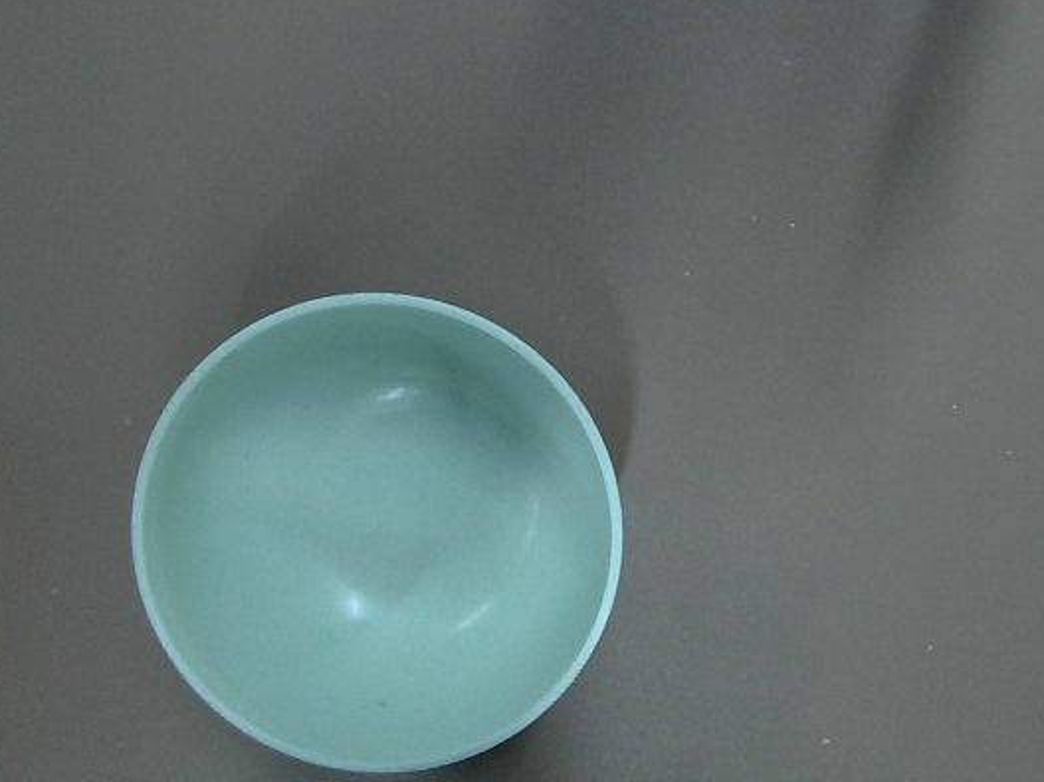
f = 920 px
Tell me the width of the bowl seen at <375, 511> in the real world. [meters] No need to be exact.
0.13
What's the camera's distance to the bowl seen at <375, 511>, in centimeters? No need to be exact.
30
